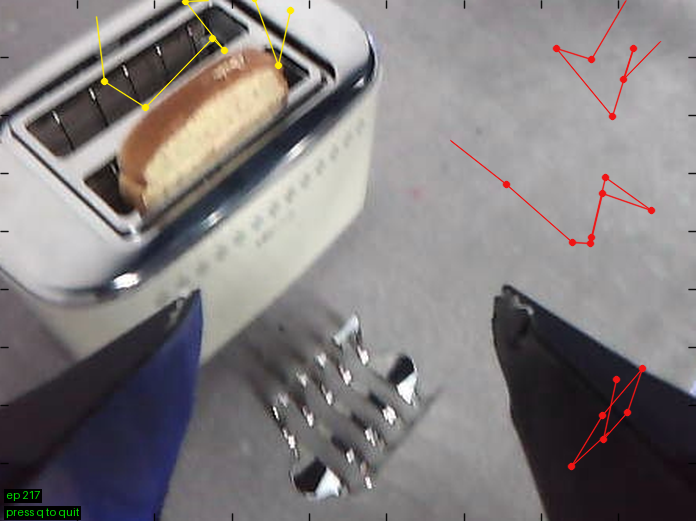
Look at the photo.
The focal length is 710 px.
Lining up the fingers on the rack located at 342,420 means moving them 0.5 cm left and 26.4 cm down.
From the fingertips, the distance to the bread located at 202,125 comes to 24.4 cm.
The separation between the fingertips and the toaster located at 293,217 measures 31.5 cm.
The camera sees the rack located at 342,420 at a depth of 49.2 cm.
